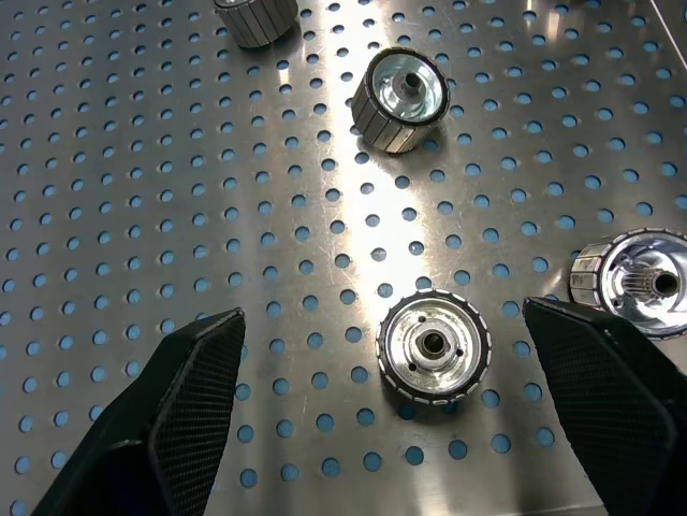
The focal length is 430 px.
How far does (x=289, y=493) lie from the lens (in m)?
0.148

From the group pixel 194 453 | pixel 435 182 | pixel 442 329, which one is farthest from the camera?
pixel 435 182

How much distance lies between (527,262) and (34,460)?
21.2 cm

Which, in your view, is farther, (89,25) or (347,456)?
(89,25)

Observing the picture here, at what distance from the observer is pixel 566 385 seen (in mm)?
87

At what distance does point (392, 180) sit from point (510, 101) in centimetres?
6.4

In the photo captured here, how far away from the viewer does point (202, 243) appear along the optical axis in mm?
182

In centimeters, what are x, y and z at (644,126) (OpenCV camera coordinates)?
(12.4, -5.7, 17.4)

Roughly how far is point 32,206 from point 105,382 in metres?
0.097

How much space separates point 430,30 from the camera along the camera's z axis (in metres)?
0.200

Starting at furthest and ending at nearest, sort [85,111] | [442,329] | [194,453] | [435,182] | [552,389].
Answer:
1. [85,111]
2. [435,182]
3. [442,329]
4. [552,389]
5. [194,453]

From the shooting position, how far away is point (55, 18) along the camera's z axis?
0.766ft

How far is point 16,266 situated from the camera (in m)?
0.191

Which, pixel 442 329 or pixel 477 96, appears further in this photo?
pixel 477 96

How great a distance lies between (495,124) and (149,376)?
168 mm

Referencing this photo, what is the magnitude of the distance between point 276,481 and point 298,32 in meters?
0.203

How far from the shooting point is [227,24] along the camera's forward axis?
208 millimetres

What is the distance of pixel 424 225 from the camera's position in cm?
17.1

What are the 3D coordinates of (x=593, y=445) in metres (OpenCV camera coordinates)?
(0.045, 0.034, 0.078)

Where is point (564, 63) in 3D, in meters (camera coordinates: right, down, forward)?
(0.096, -0.089, 0.186)

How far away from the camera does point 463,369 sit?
142 mm

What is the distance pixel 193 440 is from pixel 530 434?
0.119m
